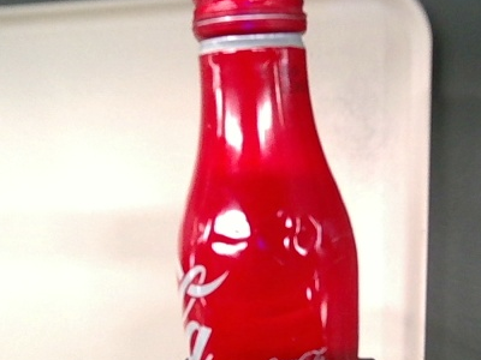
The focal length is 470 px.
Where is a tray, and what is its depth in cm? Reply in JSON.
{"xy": [55, 111], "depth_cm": 29.5}
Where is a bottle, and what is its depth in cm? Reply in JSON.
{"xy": [267, 287], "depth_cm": 10.6}
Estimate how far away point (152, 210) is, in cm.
29.2
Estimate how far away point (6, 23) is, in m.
0.29
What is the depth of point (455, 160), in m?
0.26
